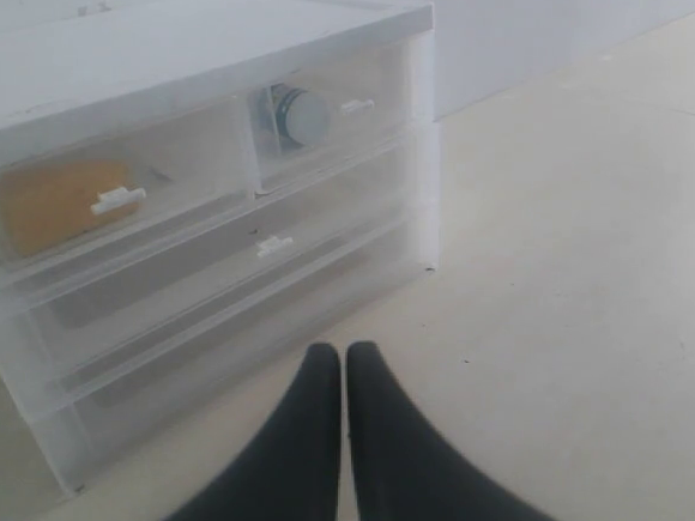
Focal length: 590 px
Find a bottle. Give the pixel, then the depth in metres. x=300, y=116, 0.39 metres
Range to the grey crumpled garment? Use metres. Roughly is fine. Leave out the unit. Not visible
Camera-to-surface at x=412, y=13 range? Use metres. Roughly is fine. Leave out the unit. 0.42
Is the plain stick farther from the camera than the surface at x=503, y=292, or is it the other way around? Not visible
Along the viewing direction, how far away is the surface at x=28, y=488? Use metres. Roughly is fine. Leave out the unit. 0.38
